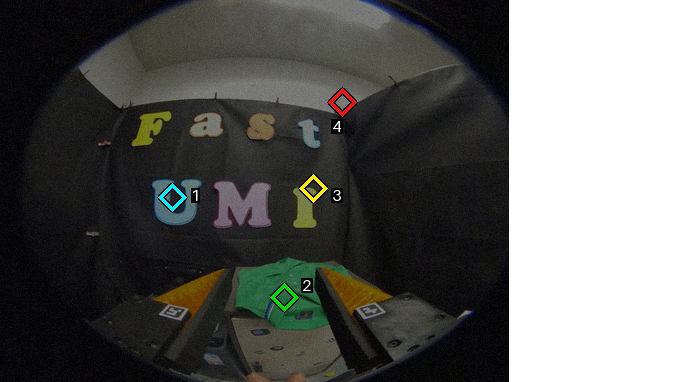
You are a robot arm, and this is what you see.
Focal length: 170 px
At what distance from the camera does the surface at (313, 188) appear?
About 1098 millimetres
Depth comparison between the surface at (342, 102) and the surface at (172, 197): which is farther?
The surface at (342, 102)
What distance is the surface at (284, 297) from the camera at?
About 299 millimetres
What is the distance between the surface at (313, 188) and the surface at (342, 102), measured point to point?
About 1112 millimetres
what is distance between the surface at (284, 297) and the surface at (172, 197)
About 916 millimetres
